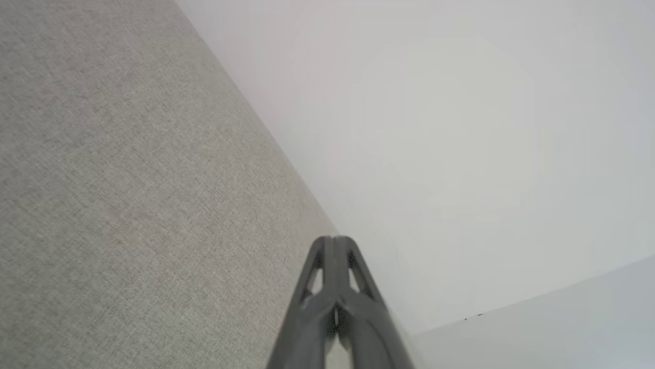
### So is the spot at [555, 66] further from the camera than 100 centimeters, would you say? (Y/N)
N

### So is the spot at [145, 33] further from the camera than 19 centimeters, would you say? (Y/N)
Y

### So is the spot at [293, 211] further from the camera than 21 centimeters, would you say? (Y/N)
Y

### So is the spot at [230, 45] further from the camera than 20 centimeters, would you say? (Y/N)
Y

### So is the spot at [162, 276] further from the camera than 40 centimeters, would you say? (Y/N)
N

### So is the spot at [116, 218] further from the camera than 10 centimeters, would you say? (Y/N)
Y

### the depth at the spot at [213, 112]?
Looking through the camera, the spot at [213, 112] is about 33.6 centimeters away.

